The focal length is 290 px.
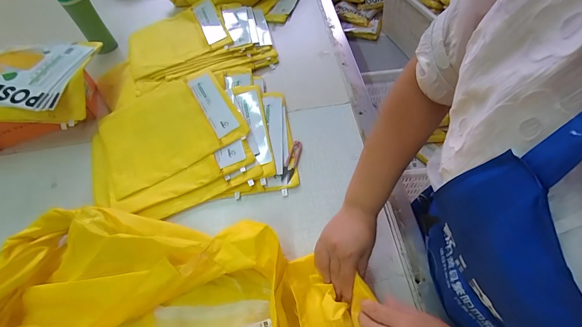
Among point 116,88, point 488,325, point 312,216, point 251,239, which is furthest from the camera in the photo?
point 116,88

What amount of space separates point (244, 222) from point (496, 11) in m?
0.431

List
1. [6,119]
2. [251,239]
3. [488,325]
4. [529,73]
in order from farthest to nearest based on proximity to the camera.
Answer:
[6,119], [251,239], [488,325], [529,73]

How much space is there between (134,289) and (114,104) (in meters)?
0.494

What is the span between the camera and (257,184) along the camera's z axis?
573 mm

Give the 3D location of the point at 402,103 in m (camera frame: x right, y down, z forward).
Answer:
(0.157, -0.085, 0.405)

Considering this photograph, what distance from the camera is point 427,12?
8.022ft

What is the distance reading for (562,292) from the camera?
0.568 feet

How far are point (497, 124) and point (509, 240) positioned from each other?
8.5 centimetres

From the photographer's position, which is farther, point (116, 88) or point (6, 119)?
point (116, 88)

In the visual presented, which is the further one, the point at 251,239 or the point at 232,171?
the point at 232,171

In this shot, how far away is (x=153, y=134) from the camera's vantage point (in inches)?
26.19

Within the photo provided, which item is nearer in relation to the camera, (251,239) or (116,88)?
(251,239)

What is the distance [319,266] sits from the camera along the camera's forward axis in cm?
45.5

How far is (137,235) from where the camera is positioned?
1.638 ft

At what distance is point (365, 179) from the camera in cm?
44.2

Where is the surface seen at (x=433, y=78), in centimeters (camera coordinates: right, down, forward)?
(17.3, -10.3, 35.0)

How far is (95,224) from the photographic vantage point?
20.03 inches

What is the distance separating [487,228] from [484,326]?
0.636 feet

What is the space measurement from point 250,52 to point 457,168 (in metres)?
0.701

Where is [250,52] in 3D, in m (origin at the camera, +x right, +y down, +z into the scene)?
(-0.115, -0.317, 0.821)

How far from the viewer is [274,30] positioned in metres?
0.934

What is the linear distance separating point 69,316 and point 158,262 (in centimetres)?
15.0
